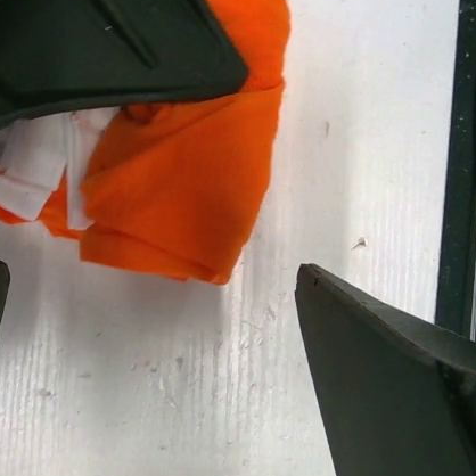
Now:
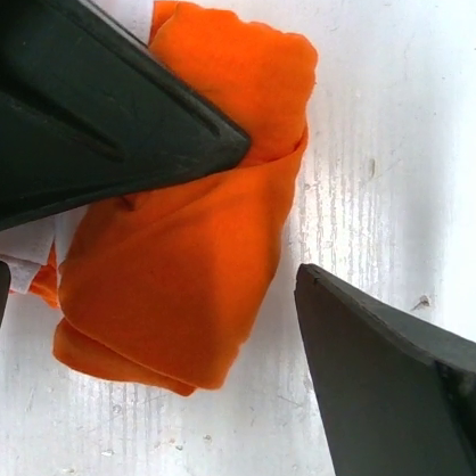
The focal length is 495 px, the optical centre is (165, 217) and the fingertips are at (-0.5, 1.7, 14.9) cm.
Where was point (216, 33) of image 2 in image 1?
out of view
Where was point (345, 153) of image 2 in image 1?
[306, 114]
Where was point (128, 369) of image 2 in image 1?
[157, 259]
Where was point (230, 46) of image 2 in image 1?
out of view
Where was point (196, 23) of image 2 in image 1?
out of view
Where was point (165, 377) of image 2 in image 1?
[192, 263]
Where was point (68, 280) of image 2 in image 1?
[95, 186]
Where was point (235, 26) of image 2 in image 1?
out of view
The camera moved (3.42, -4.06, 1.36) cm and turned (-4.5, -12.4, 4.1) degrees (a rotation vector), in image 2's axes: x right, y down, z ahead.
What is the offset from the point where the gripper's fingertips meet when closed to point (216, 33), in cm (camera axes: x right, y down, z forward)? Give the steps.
Match in image 1: out of view, so can't triangulate
Depth by eye ≈ 13.0 cm
Right of the camera = (x - centre x) * depth / focal length = (216 - 165) * 13.0 / 495 = 1.3 cm
Down from the camera = (y - centre y) * depth / focal length = (33 - 217) * 13.0 / 495 = -4.8 cm
Offset = (right, down, depth) - fingertips = (1.3, -4.8, 13.0) - (-0.5, 1.7, 14.9) = (1.8, -6.5, -1.9) cm
Would the fingertips close on that exact spot? no
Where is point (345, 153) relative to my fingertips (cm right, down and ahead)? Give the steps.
Match in image 1: (306, 114)
Lens distortion: small
Without the rotation = (306, 114) rotated by (4.5, 12.4, -4.1) degrees = (426, 46)
Parallax in y = 46 - 153 = -107 px
Pixels from centre = 46 - 217 = -171 px
Depth = (focal length * move down - pixels from centre * move ahead) / parallax = (495 * (-4.06) - (-171) * 1.36) / (-107) = (-2009.7 - (-232.56)) / (-107) = -1777.14 / (-107) = 16.6 cm
Right of the camera = (x - centre x) * depth / focal length = (345 - 165) * 16.6 / 495 = 6.0 cm
Down from the camera = (y - centre y) * depth / focal length = (153 - 217) * 16.6 / 495 = -2.1 cm
Offset = (right, down, depth) - fingertips = (6.0, -2.1, 16.6) - (-0.5, 1.7, 14.9) = (6.5, -3.8, 1.7) cm
Would the fingertips close on that exact spot? no
